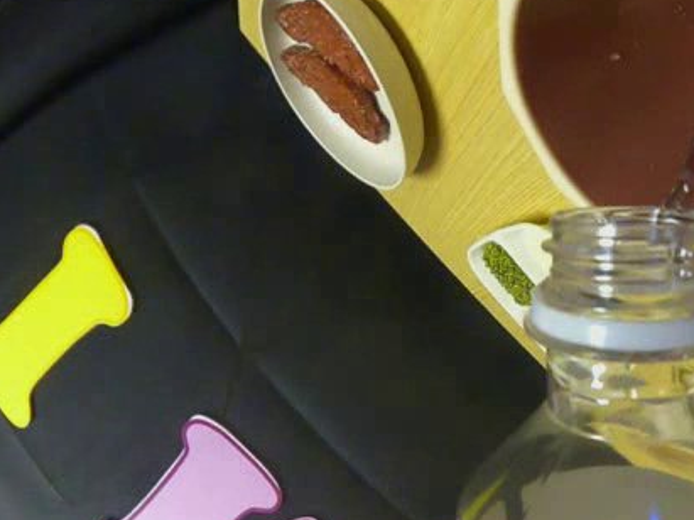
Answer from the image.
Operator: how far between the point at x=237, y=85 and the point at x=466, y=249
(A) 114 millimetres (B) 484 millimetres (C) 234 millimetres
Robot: B
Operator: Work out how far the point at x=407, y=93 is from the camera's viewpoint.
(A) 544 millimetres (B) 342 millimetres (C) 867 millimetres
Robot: B
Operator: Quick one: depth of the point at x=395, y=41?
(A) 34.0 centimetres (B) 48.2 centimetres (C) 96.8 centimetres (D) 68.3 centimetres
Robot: A
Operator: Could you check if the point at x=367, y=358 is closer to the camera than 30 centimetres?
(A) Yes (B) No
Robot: B
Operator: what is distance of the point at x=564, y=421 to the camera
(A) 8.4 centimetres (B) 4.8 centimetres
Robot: A
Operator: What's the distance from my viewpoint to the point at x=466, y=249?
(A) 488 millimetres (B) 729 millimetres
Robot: A
